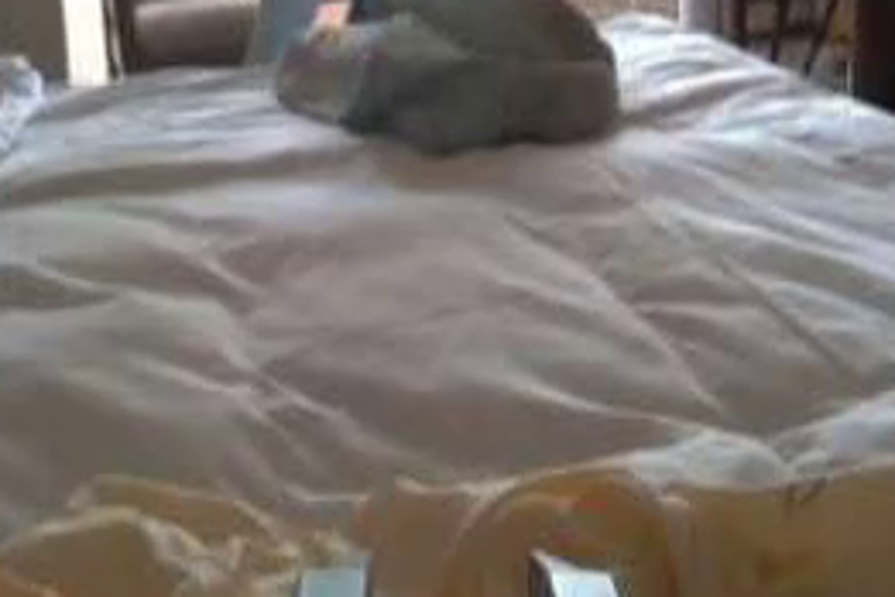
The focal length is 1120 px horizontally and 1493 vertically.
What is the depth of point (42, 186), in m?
1.17
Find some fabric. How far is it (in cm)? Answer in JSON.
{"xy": [468, 56], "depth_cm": 129.5}
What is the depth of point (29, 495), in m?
0.65
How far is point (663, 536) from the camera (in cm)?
53.0
